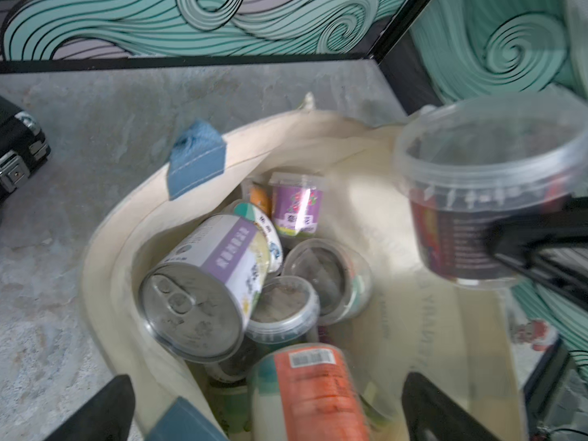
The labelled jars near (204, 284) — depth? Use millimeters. 168 mm, roughly.
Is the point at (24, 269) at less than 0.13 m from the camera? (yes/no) No
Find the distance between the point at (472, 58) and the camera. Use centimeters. About 61.9 cm.
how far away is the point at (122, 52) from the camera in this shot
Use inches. Looks like 15.8 in.
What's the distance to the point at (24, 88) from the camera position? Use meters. I'd say 0.306 m.
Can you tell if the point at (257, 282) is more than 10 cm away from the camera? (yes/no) Yes
